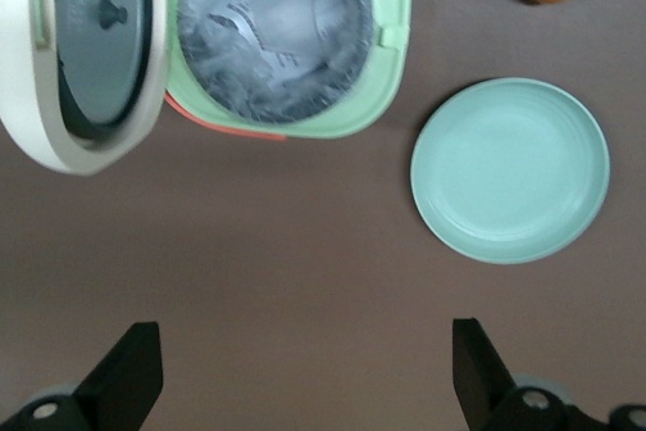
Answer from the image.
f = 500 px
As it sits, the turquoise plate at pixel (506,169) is 0.7 in tall.
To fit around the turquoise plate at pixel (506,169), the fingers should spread 7.8 in.
